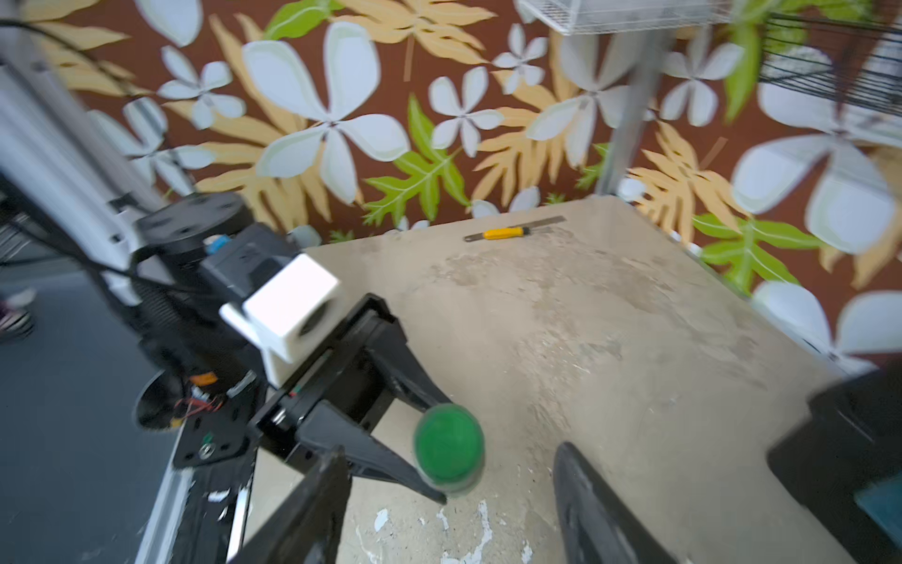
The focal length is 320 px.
Query: For this image, determine the depth of the green lid.
Result: 5.6 inches.
Query: What width must the gripper clear to close on the green lid?
Result: 1.2 inches.
